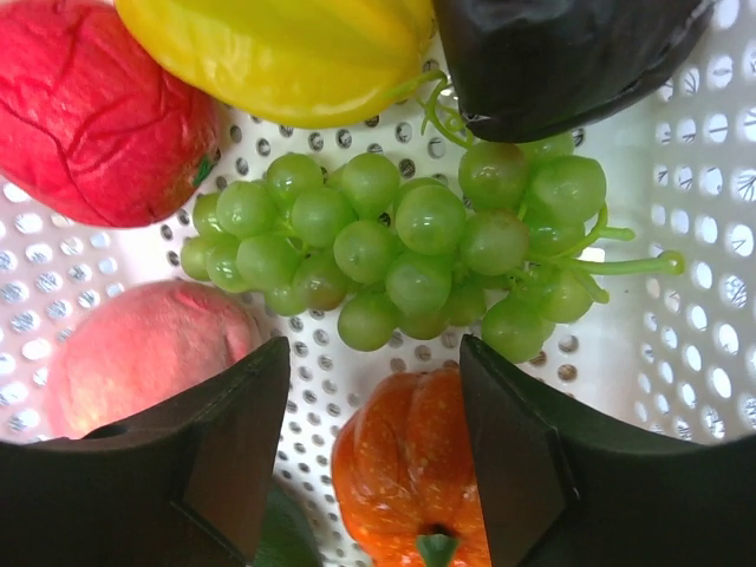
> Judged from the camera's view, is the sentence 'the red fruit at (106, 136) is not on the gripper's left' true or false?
False.
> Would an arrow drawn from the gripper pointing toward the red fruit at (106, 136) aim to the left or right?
Left.
